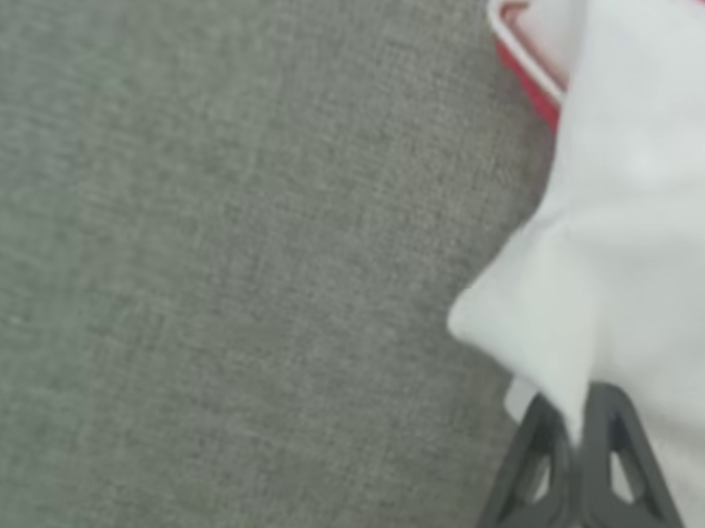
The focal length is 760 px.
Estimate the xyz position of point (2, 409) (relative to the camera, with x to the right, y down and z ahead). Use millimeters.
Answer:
(-47, 20, 117)

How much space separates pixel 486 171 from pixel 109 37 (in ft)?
0.191

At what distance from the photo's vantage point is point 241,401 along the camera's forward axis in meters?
0.115

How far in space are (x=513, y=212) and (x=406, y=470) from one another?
0.043 meters

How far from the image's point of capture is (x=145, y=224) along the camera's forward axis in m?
0.120

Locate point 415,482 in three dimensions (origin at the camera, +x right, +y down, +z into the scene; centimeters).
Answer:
(0.9, 3.2, 11.2)

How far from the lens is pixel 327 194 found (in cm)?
12.0

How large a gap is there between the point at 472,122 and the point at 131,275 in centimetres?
5.5

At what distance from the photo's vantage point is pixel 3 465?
0.379 ft

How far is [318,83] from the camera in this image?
0.124m

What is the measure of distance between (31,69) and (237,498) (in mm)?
68

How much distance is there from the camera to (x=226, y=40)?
12.6cm

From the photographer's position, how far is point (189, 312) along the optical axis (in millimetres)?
117

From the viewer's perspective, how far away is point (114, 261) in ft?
0.391

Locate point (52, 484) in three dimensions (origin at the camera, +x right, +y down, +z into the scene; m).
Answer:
(-0.040, 0.031, 0.115)

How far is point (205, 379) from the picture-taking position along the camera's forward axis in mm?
116

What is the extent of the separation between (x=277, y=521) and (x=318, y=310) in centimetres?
3.1

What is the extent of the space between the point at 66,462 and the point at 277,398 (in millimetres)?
29
